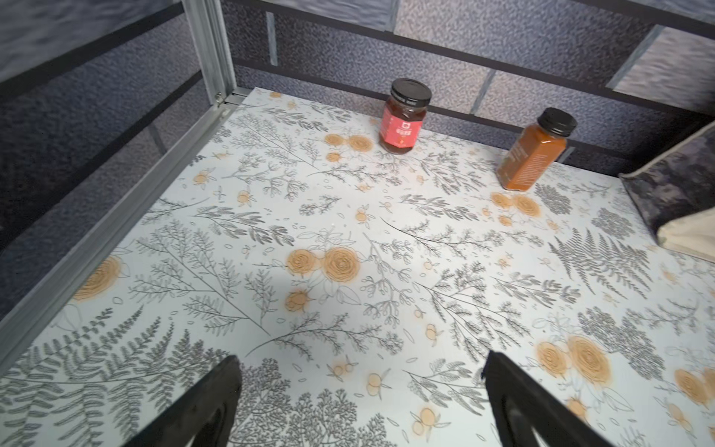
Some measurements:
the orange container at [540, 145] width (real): 53 millimeters
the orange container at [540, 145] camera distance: 326 millimeters
